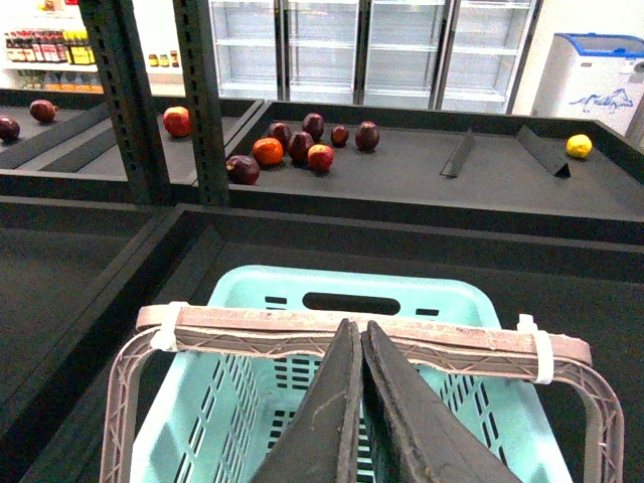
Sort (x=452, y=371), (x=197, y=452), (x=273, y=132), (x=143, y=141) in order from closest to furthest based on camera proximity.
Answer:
1. (x=452, y=371)
2. (x=197, y=452)
3. (x=143, y=141)
4. (x=273, y=132)

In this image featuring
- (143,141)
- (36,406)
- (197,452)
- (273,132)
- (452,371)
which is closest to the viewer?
(452,371)

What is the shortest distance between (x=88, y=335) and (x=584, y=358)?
0.57 metres

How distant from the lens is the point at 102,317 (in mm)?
571

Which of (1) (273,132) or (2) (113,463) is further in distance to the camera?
(1) (273,132)

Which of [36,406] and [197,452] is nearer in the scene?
[197,452]

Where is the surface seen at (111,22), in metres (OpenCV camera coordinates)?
(-0.347, -0.370, 0.657)

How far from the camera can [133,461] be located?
0.844 feet

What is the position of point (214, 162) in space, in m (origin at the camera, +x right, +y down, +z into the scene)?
(-0.207, -0.163, 0.779)

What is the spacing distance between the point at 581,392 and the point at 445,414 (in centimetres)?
19.9

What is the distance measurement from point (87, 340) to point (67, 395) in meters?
0.07

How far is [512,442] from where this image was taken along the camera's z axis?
304 mm

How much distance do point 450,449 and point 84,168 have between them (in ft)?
4.48

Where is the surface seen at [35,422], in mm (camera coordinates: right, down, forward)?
(-332, 204, 463)

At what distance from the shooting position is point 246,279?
0.44 meters

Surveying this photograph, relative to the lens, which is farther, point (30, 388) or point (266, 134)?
point (266, 134)

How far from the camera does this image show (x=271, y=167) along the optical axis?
1.20 m

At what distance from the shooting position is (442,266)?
78.3 cm

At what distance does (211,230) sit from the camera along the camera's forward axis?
819mm

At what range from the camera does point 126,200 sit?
3.082 ft

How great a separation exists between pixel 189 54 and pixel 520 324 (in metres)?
0.65

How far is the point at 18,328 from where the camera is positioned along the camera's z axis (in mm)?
633

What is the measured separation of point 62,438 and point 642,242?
1060mm
